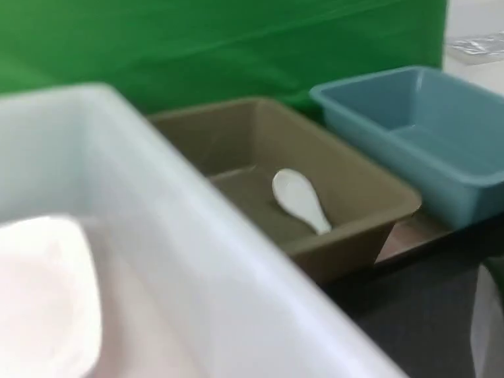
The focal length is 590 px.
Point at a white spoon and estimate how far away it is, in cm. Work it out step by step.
Position in the image: (296, 197)
Opposite edges: (285, 210), (316, 195)
Apparent size = sqrt((316 - 285)**2 + (210 - 195)**2) = 34 px
Actual size ~ 4.0 cm
Depth = focal length * actual size / apparent size = 590 * 4.0 / 34 = 69.4 cm
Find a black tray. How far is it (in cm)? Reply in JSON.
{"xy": [408, 299], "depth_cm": 56.4}
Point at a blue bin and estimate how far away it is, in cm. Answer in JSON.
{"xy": [477, 149], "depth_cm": 84.0}
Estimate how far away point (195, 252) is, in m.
0.44
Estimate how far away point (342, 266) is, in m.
0.56
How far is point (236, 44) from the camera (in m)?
0.71
